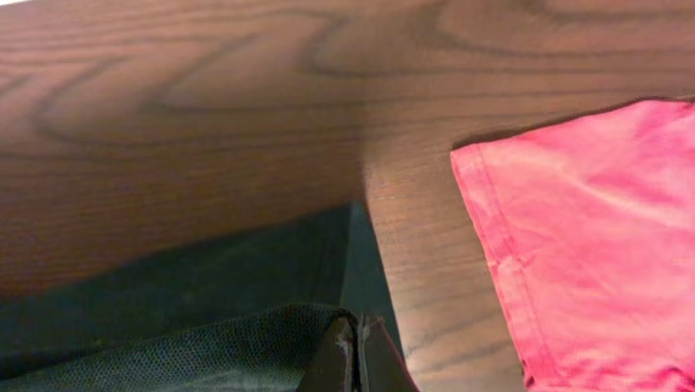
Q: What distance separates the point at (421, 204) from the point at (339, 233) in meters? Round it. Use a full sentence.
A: The point at (339, 233) lies at a distance from the point at (421, 204) of about 0.07 meters.
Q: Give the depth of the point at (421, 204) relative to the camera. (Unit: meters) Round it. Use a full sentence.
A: From the look of it, the point at (421, 204) is 0.30 meters from the camera.
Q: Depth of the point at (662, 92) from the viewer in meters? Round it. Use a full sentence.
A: The camera sees the point at (662, 92) at a depth of 0.28 meters.
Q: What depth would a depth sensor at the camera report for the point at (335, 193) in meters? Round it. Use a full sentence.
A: In camera coordinates, the point at (335, 193) has a depth of 0.31 meters.
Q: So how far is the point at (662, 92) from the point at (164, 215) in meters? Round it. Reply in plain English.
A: Straight-line distance, the point at (662, 92) to the point at (164, 215): 0.39 meters.
